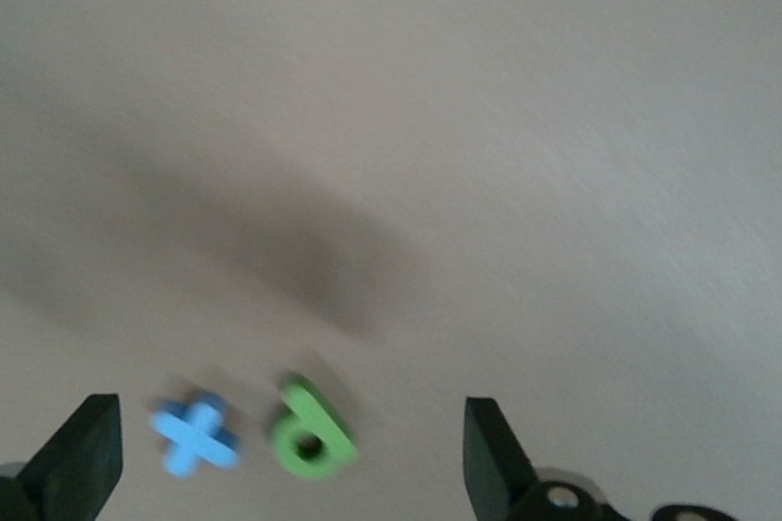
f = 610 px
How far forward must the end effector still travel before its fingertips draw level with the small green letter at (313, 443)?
approx. 40 mm
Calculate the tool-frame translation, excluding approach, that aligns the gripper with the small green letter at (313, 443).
right: 5 mm; down: 23 mm
